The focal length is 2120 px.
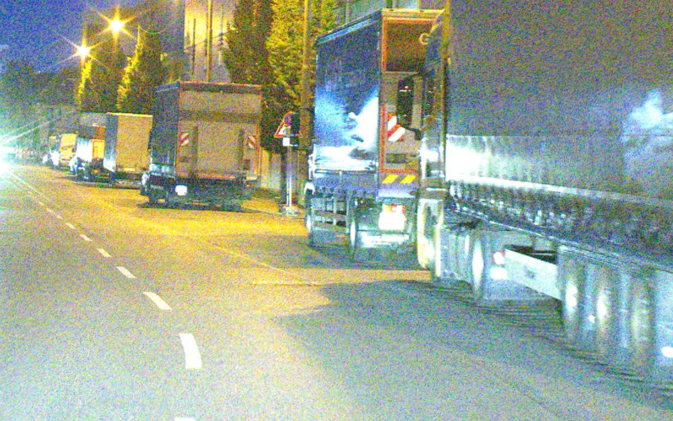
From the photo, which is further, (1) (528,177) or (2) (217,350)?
(1) (528,177)

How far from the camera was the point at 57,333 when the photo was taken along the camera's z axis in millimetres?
18034

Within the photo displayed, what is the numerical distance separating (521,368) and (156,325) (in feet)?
14.3

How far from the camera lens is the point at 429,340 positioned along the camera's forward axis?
18086mm

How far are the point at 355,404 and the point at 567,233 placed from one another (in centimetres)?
542

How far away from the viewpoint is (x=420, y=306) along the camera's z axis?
2228 centimetres

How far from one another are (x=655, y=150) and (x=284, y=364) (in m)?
3.17

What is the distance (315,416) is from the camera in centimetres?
1282

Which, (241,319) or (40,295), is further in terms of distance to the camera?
(40,295)

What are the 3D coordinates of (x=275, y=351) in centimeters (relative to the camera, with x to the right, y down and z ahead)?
(-49, 111, 1692)

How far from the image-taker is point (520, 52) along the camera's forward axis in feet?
70.7

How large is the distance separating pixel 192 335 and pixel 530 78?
4.78 metres

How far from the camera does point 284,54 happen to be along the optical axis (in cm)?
7791

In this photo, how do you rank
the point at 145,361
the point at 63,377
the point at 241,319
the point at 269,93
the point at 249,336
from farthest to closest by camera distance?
the point at 269,93
the point at 241,319
the point at 249,336
the point at 145,361
the point at 63,377

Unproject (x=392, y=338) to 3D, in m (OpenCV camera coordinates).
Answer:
(0.48, 1.10, 18.40)

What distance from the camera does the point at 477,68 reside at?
2467 centimetres

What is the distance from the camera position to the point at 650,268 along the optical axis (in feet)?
50.0

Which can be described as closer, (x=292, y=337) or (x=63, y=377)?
(x=63, y=377)

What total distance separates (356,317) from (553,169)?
2633 millimetres

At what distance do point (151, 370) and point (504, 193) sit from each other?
7.81m

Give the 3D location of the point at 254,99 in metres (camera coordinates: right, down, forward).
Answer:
(-2.51, -3.35, 64.82)

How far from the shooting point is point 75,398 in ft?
44.4

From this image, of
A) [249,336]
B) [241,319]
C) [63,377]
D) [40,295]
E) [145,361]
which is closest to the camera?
[63,377]
